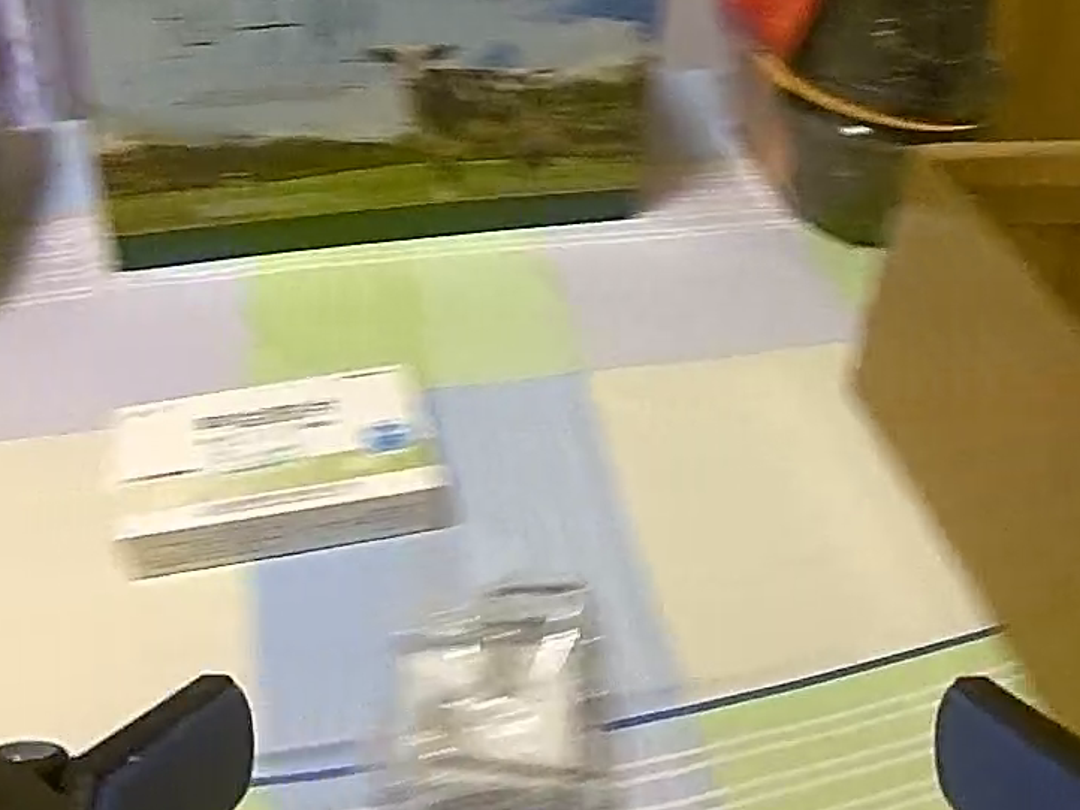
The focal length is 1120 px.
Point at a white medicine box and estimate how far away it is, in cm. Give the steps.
Location: (278, 489)
Opposite edges: (114, 496), (434, 443)
Size in the image = √((434 − 114)² + (496 − 443)²) = 324 px
True size ≈ 12.1 cm
Distance from the camera = focal length × true size / size in the image = 1120 × 12.1 / 324 = 41.8 cm
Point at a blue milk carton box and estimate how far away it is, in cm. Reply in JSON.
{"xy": [373, 38], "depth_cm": 46.7}
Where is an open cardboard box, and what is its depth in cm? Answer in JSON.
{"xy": [1038, 441], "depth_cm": 36.1}
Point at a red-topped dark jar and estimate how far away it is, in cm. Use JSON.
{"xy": [881, 53], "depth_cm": 50.1}
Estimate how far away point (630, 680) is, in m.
0.376
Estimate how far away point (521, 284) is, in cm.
53.0
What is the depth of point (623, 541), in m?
0.421
